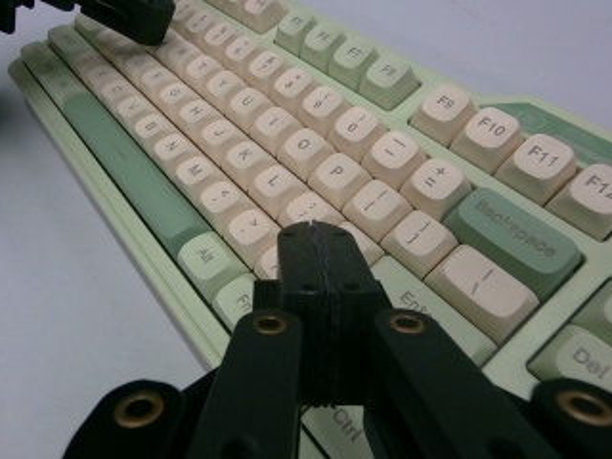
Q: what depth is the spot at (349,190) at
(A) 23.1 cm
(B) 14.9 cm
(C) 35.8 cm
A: B
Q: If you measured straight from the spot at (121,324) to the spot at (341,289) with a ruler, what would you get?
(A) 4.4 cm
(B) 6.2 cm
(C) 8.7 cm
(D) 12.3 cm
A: D
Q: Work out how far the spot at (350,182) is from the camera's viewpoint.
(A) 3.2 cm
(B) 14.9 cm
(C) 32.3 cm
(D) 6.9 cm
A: B
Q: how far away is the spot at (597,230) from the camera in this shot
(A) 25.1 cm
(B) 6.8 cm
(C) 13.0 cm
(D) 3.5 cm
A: C
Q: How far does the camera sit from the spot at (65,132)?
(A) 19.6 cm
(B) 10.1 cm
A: A
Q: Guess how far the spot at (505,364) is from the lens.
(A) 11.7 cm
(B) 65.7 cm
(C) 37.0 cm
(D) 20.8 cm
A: A
